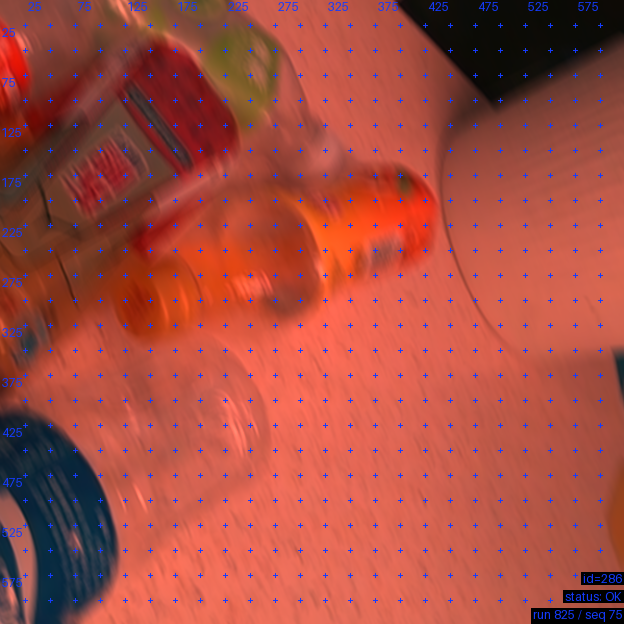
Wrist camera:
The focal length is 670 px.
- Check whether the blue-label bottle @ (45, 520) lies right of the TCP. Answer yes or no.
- No.
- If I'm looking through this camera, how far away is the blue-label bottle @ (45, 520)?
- ~167 millimeters.
